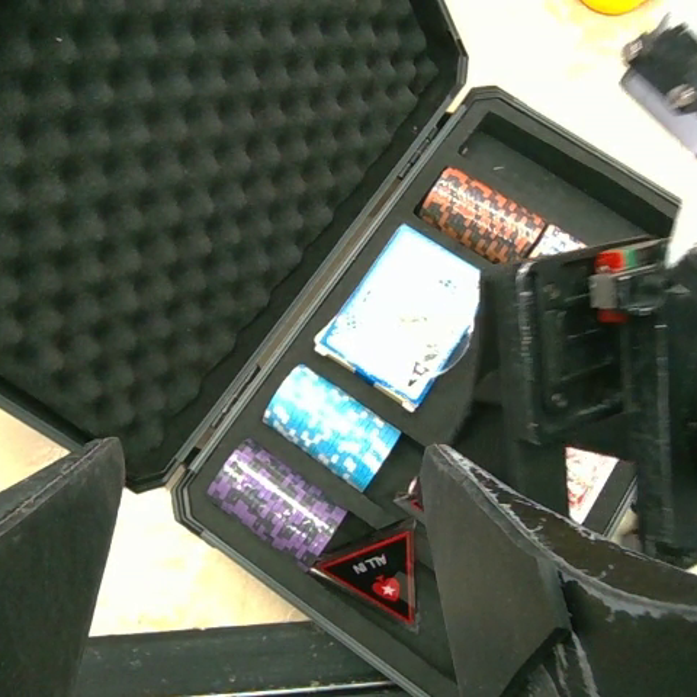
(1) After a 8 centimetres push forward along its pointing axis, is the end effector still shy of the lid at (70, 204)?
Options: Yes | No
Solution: Yes
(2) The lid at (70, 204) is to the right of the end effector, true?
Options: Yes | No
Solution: No
